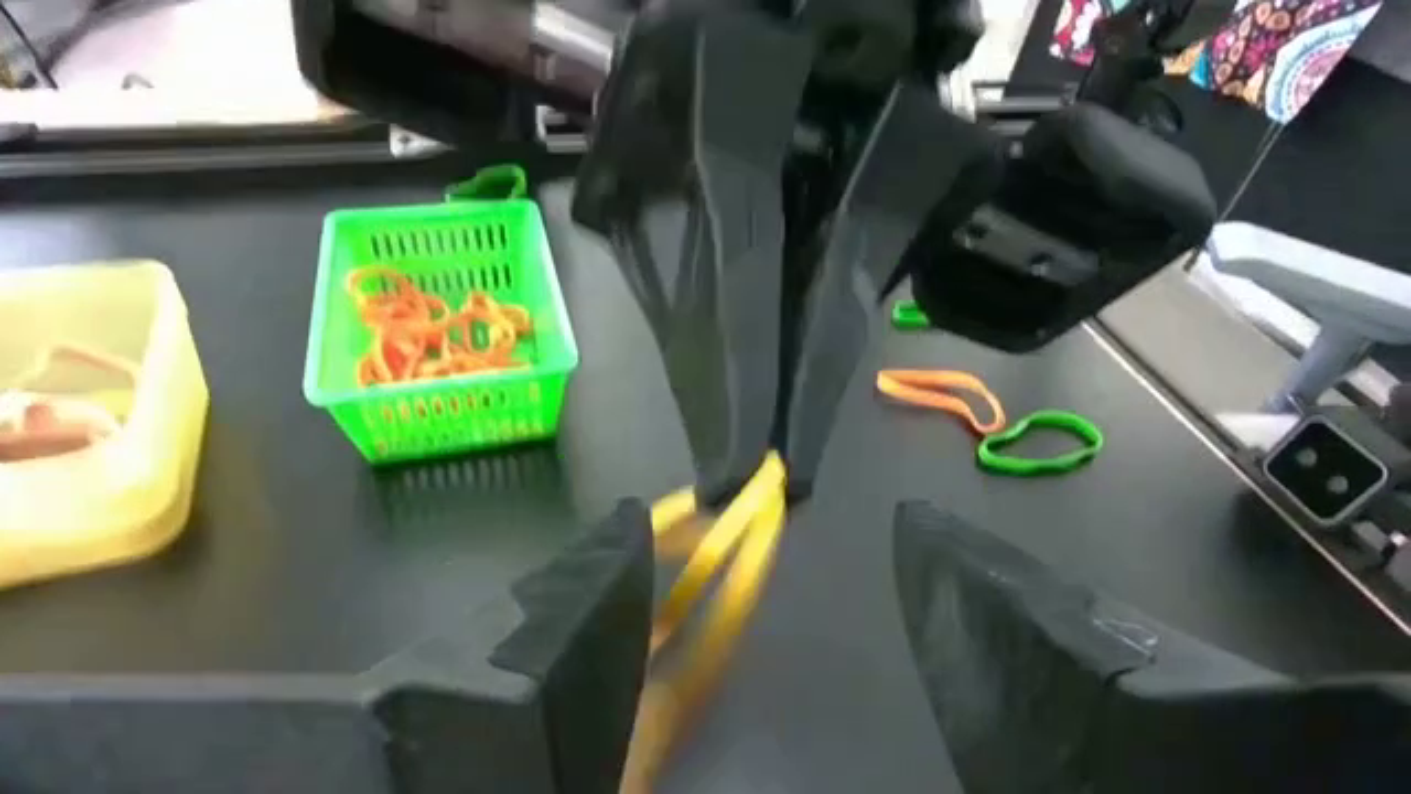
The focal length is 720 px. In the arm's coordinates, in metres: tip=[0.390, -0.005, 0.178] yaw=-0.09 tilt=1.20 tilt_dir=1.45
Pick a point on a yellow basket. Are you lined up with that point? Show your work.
Yellow basket: pixel (95, 503)
Where the gripper would land if it went straight down: (778, 528)
Gap right in the image ≈ -0.232 m
Gap up in the image ≈ 0.104 m
Image right, in the arm's axes = (cos(yaw), sin(yaw)) = (cos(-0.09), sin(-0.09)) = (0.996, -0.090)
Image up, in the arm's axes = (-sin(yaw), cos(yaw)) = (0.090, 0.996)
Move = gap right * image right + gap up * image up = -0.232 * (0.996, -0.090) + 0.104 * (0.090, 0.996) = (-0.222, 0.124) m
Goal = tip + move = (0.390, -0.005) + (-0.222, 0.124) = (0.168, 0.119) m
Distance to move = sqrt((-0.222)^2 + 0.124^2) = 0.254 m
Lined up (within 0.02 m)? 0.254 >= 0.02, so no
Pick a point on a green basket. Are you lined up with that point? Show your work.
Green basket: pixel (468, 245)
Where the gripper would land if it went straight down: (778, 528)
Gap right in the image ≈ -0.146 m
Gap up in the image ≈ 0.306 m
Image right, in the arm's axes = (cos(yaw), sin(yaw)) = (cos(-0.09), sin(-0.09)) = (0.996, -0.090)
Image up, in the arm's axes = (-sin(yaw), cos(yaw)) = (0.090, 0.996)
Move = gap right * image right + gap up * image up = -0.146 * (0.996, -0.090) + 0.306 * (0.090, 0.996) = (-0.118, 0.318) m
Goal = tip + move = (0.390, -0.005) + (-0.118, 0.318) = (0.272, 0.313) m
Distance to move = sqrt((-0.118)^2 + 0.318^2) = 0.339 m
Lined up (within 0.02 m)? 0.339 >= 0.02, so no
